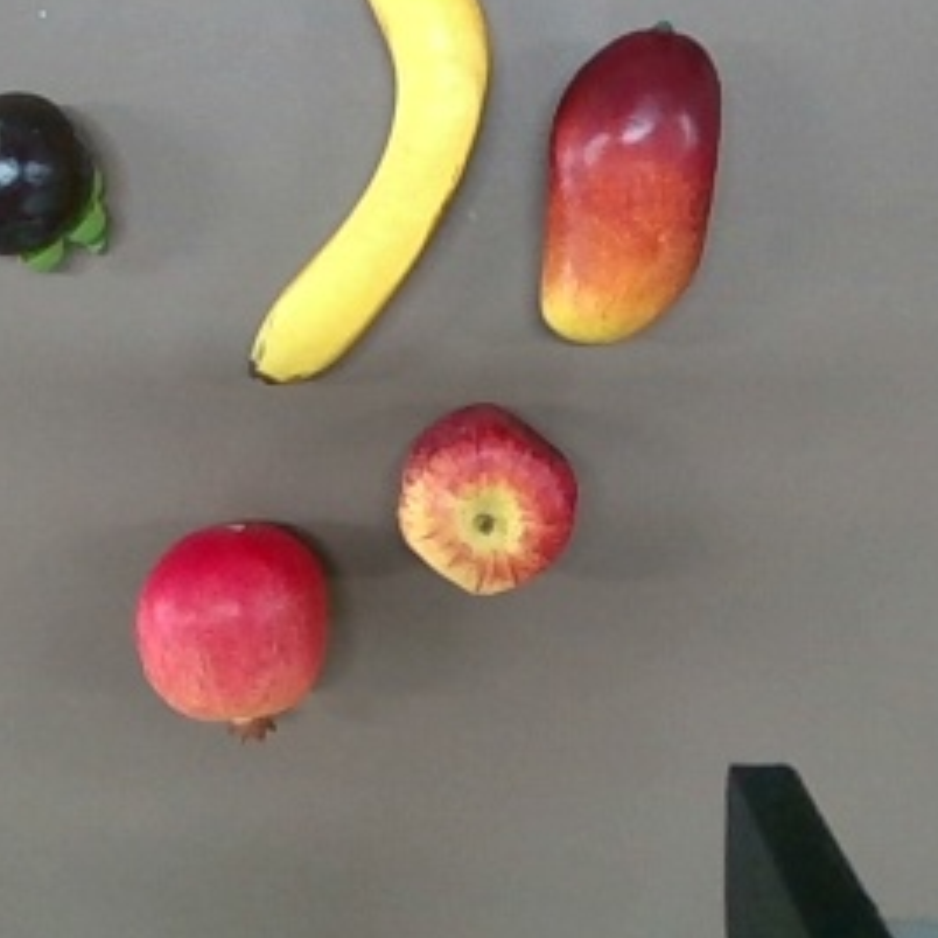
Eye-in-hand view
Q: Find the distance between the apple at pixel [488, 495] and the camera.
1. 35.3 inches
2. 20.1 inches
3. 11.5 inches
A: 2
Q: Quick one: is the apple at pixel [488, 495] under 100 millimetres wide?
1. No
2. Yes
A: 2
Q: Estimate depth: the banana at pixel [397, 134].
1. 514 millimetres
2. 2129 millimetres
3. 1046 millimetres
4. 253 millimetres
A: 1
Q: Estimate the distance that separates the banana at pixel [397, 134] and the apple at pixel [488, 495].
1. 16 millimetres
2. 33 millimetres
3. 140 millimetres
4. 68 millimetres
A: 3
